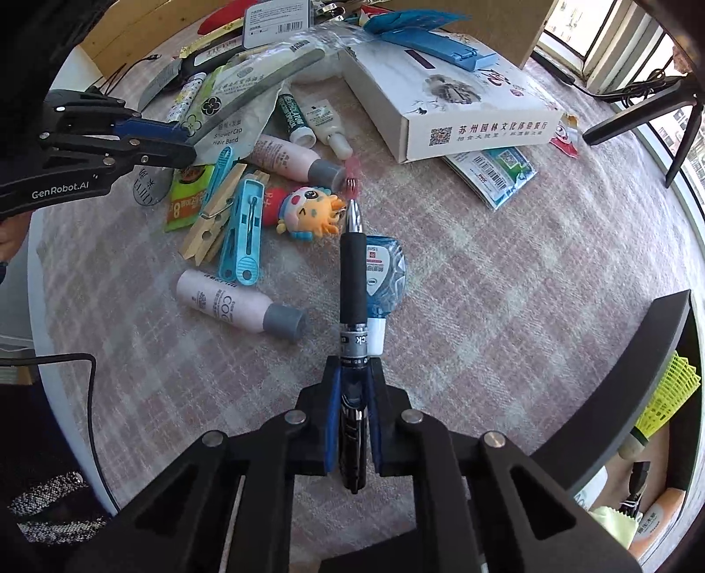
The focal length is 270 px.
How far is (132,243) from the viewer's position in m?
0.152

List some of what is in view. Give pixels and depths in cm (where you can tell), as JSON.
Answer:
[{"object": "black pen", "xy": [352, 273], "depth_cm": 11.2}, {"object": "yellow shuttlecock", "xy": [665, 396]}, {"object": "dark container", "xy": [617, 375]}, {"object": "doll keychain", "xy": [308, 206], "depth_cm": 12.5}, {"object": "white box", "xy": [463, 97], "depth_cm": 10.4}, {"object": "blue dispenser", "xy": [383, 269], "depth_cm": 11.9}]

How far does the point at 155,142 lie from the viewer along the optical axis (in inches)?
4.24

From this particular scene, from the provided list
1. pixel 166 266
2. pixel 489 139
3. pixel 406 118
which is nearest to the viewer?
pixel 406 118

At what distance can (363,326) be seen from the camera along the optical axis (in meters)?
0.112

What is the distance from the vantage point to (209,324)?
13.7 centimetres

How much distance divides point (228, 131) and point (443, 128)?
0.422 feet

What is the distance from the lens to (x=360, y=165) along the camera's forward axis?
5.85 inches

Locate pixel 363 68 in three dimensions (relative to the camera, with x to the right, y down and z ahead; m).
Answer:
(0.006, -0.131, 0.118)

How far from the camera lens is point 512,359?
12.4 centimetres

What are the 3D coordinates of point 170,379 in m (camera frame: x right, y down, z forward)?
(-0.111, 0.052, 0.132)

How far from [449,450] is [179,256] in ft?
0.569

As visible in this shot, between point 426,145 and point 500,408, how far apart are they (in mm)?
144

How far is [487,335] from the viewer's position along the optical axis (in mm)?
128

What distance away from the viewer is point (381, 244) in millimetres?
121

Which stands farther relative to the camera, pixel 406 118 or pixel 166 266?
pixel 166 266

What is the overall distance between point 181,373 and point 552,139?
0.313m
